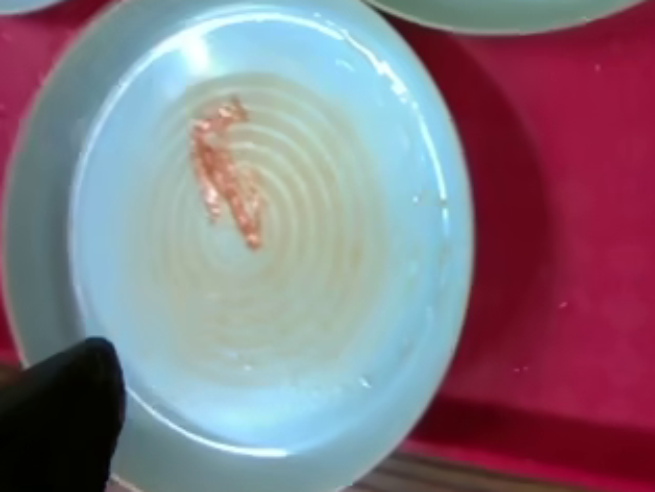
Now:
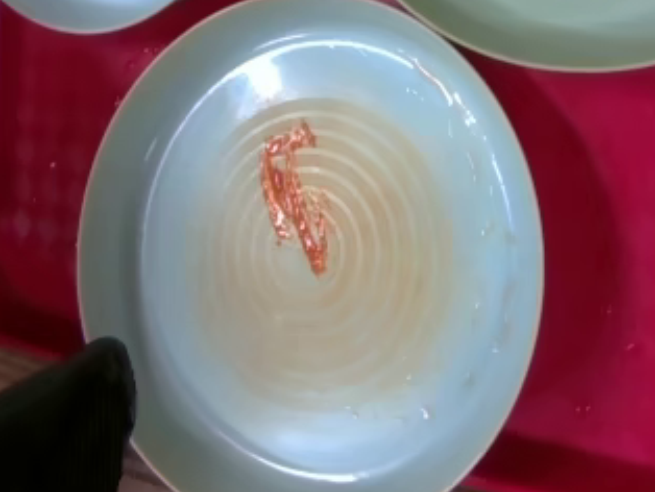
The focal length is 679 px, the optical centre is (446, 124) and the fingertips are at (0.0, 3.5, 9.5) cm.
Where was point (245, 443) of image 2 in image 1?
[179, 421]
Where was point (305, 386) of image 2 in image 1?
[241, 362]
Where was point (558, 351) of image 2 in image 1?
[493, 312]
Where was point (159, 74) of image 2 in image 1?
[81, 54]
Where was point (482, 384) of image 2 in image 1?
[418, 350]
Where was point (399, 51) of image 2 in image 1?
[327, 22]
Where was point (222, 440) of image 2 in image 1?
[156, 420]
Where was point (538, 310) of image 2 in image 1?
[470, 274]
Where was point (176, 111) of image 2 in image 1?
[101, 92]
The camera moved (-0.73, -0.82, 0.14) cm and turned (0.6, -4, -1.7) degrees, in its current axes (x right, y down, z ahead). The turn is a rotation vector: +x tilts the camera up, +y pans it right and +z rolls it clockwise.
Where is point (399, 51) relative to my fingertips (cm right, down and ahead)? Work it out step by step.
In image 1: (327, 22)
Lens distortion: small
With the camera's turn undone = (327, 22) rotated by (-0.6, 4, 1.7) degrees = (378, 27)
Shift in y = 27 - 51 = -24 px
Pixels from centre = 27 - 124 = -97 px
Depth = (focal length * move down - pixels from centre * move ahead) / shift = (679 * (-0.82) - (-97) * 0.14) / (-24) = (-556.78 - (-13.58)) / (-24) = -543.2 / (-24) = 22.6 cm
Right of the camera = (x - centre x) * depth / focal length = (399 - 446) * 22.6 / 679 = -1.6 cm
Down from the camera = (y - centre y) * depth / focal length = (51 - 124) * 22.6 / 679 = -2.4 cm
Offset = (right, down, depth) - fingertips = (-1.6, -2.4, 22.6) - (0.0, 3.5, 9.5) = (-1.6, -5.9, 13.1) cm
If I closed now, would that point be between the fingertips? no
